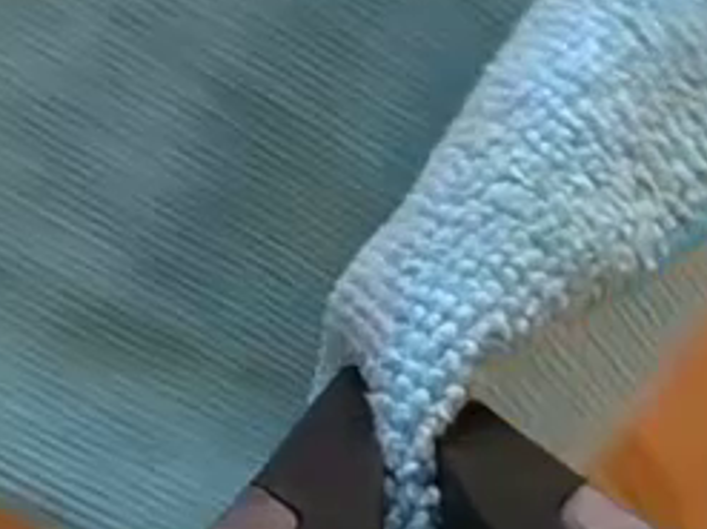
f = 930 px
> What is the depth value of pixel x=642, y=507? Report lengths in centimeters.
It's 19.7 cm away.
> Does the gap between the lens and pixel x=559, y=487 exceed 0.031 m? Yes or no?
Yes.
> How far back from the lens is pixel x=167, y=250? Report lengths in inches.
The camera is 6.8 in from pixel x=167, y=250.
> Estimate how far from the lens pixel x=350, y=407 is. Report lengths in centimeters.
The depth is 9.3 cm.
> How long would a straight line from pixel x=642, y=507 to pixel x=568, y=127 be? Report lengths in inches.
Close to 4.5 in.
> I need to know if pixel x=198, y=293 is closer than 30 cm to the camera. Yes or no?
Yes.
